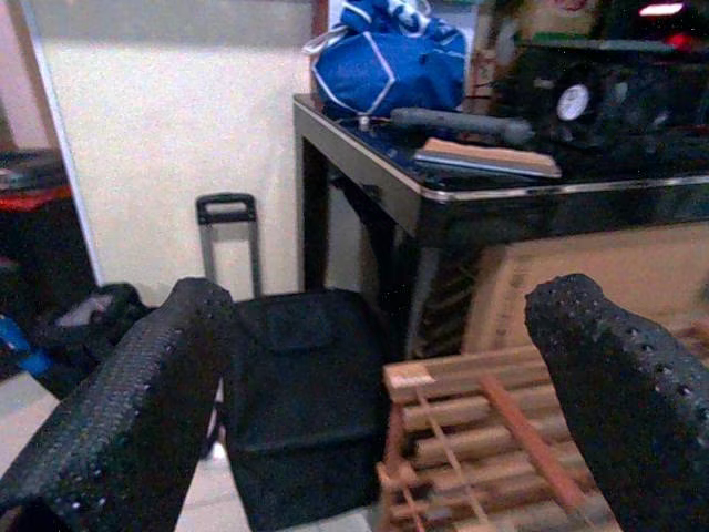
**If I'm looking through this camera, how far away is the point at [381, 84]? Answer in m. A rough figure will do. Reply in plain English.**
Approximately 0.74 m.

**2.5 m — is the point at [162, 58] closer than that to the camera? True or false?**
True.

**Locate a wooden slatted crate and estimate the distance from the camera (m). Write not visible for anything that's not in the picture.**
[487, 444], 0.46 m

